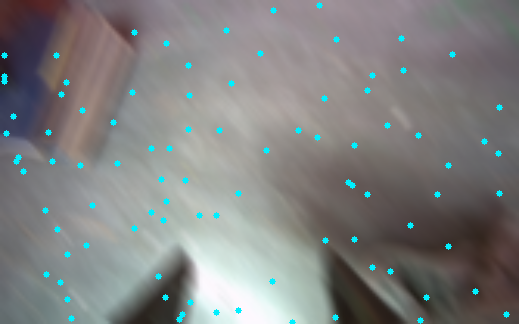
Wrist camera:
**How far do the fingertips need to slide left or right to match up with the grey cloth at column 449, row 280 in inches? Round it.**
5 right

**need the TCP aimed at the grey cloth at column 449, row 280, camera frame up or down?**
down

